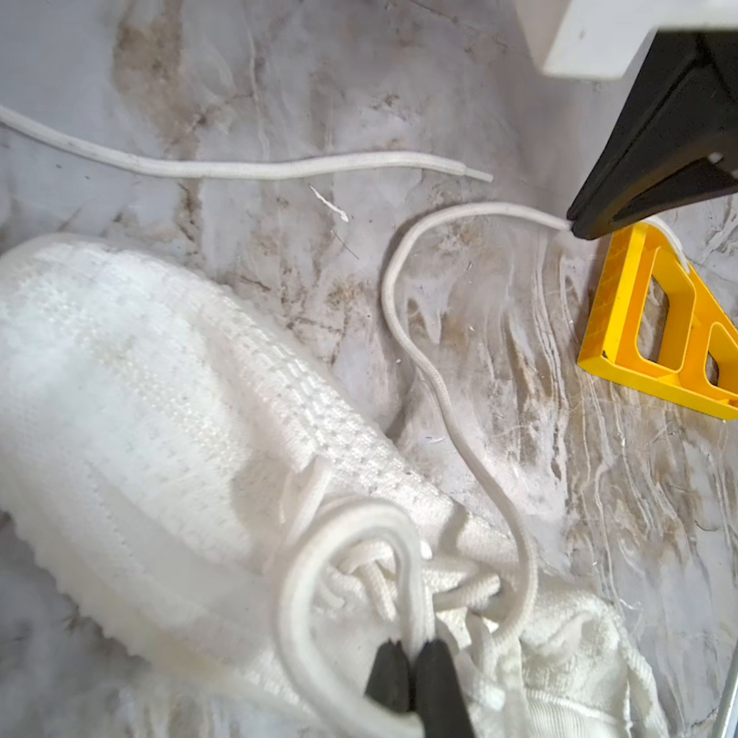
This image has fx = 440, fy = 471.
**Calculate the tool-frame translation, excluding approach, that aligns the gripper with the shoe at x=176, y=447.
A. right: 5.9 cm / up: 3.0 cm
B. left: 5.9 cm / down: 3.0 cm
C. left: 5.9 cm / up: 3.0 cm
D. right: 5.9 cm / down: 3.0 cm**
C.

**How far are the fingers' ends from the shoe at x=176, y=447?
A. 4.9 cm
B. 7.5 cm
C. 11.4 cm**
B.

